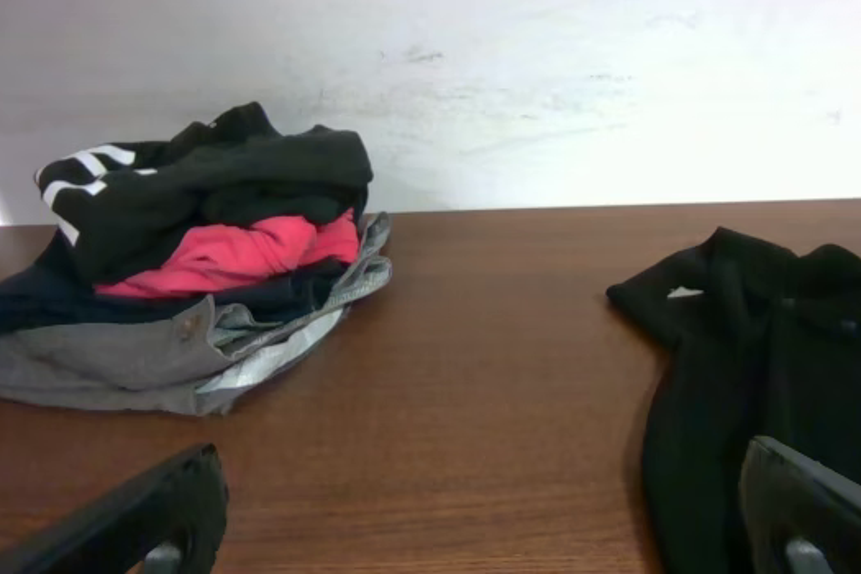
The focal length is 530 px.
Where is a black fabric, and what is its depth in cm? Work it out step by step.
Pixel: (235, 174)
Endpoints: (61, 226), (361, 143)
Span in the image = √((361 − 61)² + (226 − 143)²) = 311 px
Actual span ≈ 21.6 cm
Distance = focal length × actual span ÷ span in the image = 530 × 21.6 ÷ 311 = 36.8 cm
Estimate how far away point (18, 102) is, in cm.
55.3
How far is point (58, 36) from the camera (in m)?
0.52
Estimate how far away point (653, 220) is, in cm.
58.7
